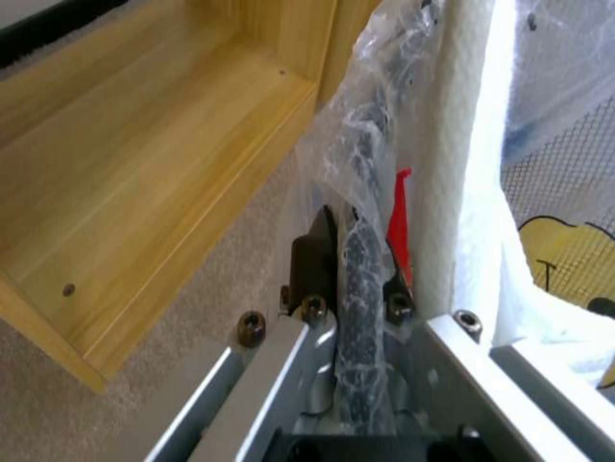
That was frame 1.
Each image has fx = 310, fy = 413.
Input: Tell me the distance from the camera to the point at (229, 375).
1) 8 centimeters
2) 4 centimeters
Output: 1
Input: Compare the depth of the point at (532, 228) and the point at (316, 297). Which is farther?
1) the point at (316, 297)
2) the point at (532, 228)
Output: 2
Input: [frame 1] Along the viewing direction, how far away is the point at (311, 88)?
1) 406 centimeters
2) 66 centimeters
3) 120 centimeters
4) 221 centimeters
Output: 2
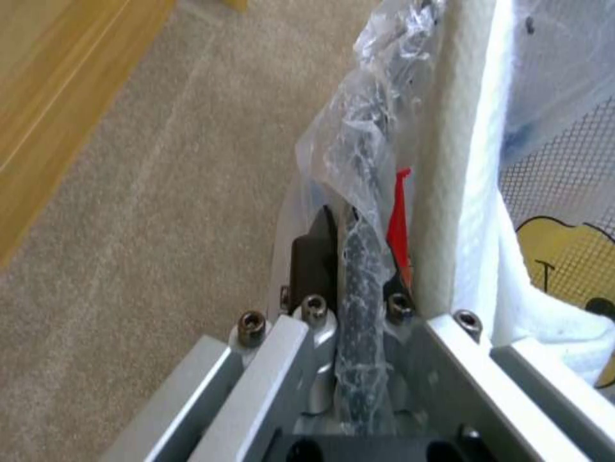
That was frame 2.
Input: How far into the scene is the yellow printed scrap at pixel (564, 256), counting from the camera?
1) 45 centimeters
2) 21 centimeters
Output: 2
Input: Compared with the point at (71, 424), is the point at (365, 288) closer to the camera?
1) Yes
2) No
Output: 1
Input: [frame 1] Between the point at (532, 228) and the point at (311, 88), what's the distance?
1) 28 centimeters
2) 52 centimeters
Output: 2
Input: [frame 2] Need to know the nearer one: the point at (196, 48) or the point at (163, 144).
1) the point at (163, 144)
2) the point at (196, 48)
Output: 1
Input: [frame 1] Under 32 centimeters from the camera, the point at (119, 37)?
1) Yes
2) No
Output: 2
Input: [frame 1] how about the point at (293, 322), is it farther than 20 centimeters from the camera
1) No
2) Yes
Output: 1
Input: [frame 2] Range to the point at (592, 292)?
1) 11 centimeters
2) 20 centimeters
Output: 2
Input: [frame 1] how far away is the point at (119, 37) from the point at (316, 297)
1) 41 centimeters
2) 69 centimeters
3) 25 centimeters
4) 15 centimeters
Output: 2
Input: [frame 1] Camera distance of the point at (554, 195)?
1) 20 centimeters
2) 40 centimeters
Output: 1
